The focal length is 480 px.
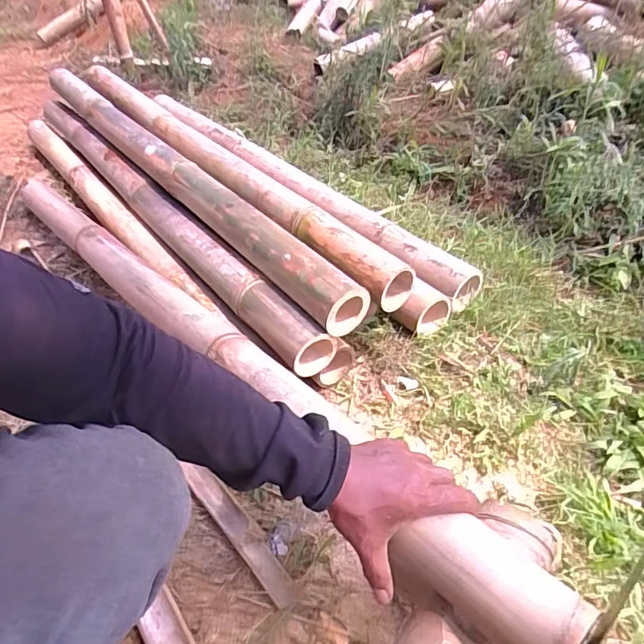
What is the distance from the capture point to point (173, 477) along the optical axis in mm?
333

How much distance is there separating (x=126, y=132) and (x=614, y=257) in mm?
1217

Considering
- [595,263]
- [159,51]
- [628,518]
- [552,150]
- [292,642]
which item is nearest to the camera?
[292,642]

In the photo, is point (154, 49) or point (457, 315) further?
point (154, 49)

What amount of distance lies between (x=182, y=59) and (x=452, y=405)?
204.2 cm

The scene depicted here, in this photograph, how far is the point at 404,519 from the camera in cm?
42.6

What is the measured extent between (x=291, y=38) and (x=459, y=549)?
2.24 m

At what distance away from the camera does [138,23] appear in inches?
95.05

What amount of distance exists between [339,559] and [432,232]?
0.85 metres

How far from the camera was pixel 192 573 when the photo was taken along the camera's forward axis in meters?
0.59

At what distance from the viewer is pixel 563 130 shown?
56.01 inches

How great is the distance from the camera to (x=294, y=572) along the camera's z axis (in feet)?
1.91

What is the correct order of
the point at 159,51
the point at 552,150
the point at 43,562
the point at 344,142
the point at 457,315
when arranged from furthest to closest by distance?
the point at 159,51 → the point at 344,142 → the point at 552,150 → the point at 457,315 → the point at 43,562

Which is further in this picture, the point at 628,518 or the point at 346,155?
the point at 346,155

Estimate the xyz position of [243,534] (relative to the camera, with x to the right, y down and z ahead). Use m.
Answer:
(-0.101, 0.277, 0.615)

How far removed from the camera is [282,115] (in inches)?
71.77

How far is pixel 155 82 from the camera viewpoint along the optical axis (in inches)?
91.03

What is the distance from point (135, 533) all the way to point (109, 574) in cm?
2.6

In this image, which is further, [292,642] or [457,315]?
[457,315]

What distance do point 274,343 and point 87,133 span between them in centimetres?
113.5

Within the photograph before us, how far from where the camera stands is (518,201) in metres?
1.27

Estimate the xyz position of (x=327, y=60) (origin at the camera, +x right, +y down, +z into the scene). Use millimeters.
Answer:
(21, -915, 1713)

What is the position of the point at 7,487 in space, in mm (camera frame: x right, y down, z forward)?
(-185, 98, 282)
